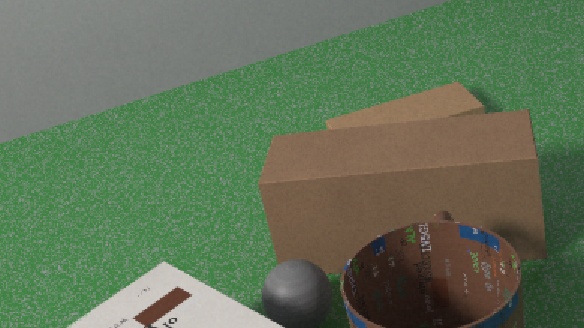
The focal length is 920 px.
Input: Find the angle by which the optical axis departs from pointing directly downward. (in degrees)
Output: 60 deg
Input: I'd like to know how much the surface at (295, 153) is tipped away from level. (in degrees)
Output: 0 deg
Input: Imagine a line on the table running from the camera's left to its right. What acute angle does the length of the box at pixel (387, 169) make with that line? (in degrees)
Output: 8 deg
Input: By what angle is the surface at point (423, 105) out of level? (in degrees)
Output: 0 deg
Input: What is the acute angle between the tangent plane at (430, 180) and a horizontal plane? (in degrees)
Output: 90 deg
